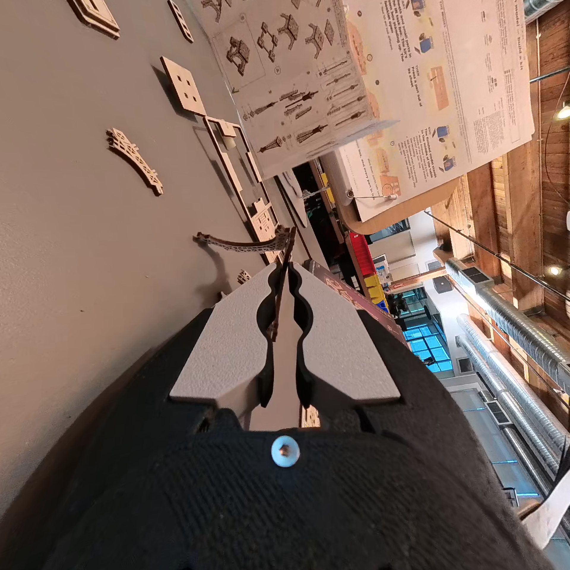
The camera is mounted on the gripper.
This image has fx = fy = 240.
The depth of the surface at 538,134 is 323.1 cm.
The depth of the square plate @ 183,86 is 18.0 cm.
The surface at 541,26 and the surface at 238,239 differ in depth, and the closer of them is the surface at 238,239.
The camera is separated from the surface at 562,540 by 465.5 cm.
